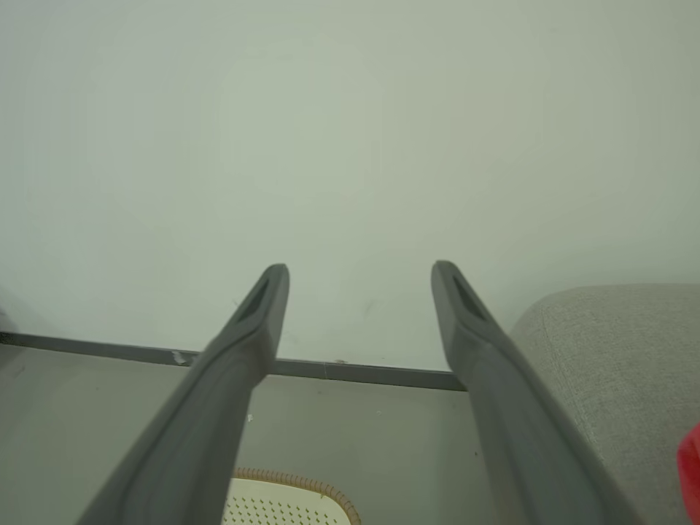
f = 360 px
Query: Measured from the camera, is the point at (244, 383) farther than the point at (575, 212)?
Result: no
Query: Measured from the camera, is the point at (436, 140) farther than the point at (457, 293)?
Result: yes
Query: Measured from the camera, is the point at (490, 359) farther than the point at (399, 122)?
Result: no
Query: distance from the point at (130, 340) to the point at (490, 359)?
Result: 0.930 m
